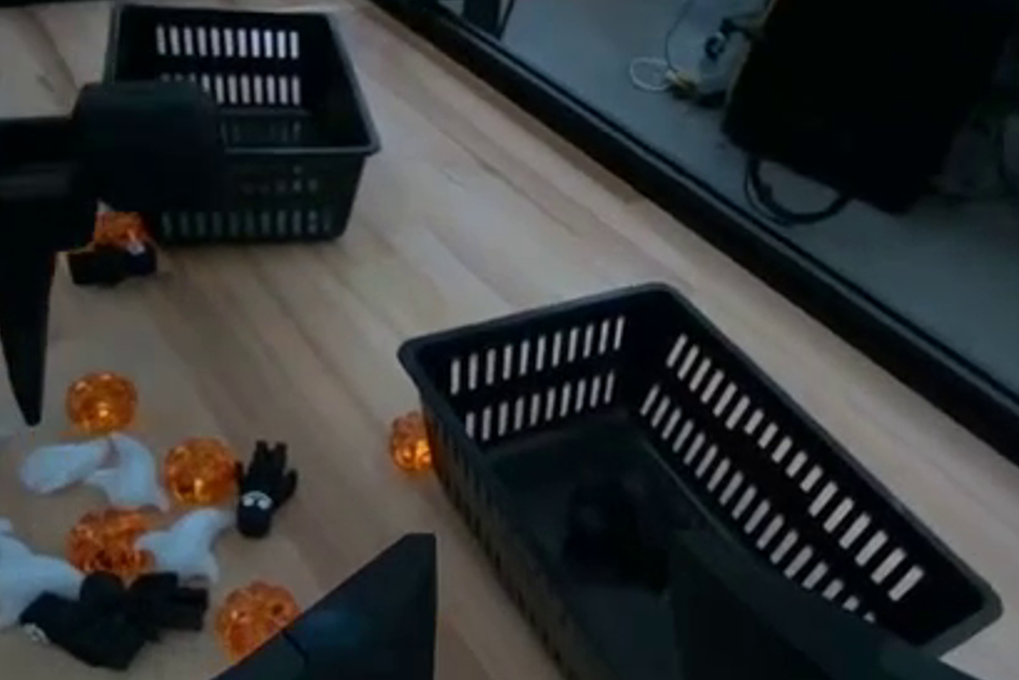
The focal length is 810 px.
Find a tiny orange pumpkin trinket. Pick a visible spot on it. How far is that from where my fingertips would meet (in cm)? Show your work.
Where the fingertips would meet: at (562, 561), depth ~ 10.9 cm
Tiny orange pumpkin trinket: at (260, 611), depth ~ 24.0 cm
Ahead = object depth - fingertip depth = 24.0 - 10.9 = 13.1 cm
Right of the fingertips ~ -7.7 cm
Down from the fingertips ~ 3.8 cm
Straight-line distance = sqrt(ahead**2 + right**2 + down**2) = sqrt(13.1**2 + (-7.7)**2 + 3.8**2) = 15.7 cm
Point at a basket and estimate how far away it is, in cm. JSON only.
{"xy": [599, 384], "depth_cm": 31.3}
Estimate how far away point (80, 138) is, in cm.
21.6
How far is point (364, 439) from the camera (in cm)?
30.0
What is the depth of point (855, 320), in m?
0.384
